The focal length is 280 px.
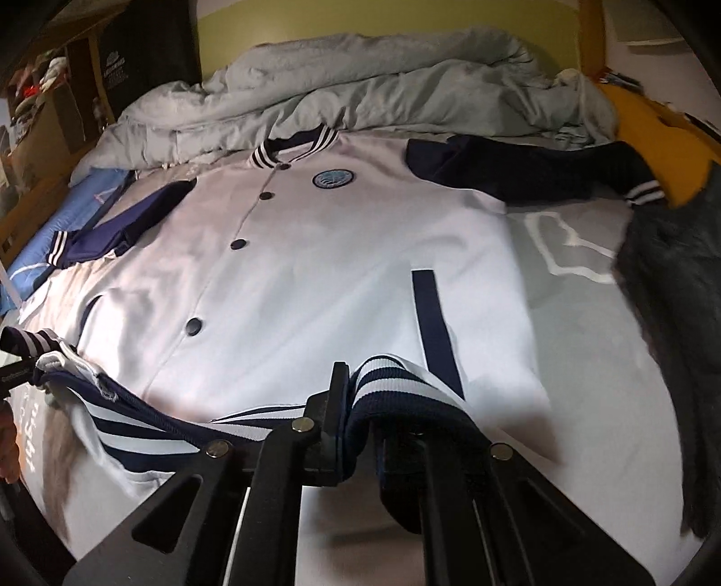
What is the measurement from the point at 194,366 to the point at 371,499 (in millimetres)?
149

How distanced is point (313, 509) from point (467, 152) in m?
0.417

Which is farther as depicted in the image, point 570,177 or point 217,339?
point 570,177

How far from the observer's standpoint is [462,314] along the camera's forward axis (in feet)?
0.567

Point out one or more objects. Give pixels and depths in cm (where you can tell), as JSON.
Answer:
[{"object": "striped navy-and-white hem", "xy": [148, 428]}, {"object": "round blue chest badge", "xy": [330, 178], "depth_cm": 37.6}, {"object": "dark grey garment", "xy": [676, 338]}, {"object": "rumpled grey duvet", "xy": [360, 90], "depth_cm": 49.1}, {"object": "white varsity jacket", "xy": [314, 253], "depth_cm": 25.4}, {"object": "bed", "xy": [563, 324], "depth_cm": 17.2}]

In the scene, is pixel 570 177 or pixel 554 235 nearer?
pixel 554 235

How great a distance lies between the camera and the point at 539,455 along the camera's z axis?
11.3cm

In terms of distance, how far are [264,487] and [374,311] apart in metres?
0.145

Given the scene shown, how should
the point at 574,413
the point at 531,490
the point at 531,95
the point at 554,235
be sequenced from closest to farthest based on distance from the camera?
the point at 531,490 < the point at 574,413 < the point at 554,235 < the point at 531,95

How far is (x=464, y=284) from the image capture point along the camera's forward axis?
0.625 feet

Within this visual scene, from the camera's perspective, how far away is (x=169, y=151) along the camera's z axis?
60.0cm

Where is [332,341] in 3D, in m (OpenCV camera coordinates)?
(-0.019, 0.031, 0.179)

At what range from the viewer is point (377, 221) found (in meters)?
0.282

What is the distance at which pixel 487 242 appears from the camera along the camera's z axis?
21.8cm

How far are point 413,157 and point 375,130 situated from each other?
0.662ft

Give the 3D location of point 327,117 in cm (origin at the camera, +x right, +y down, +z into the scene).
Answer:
(-7.3, -38.9, 52.2)

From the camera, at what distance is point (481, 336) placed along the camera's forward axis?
0.520ft

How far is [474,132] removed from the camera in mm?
507
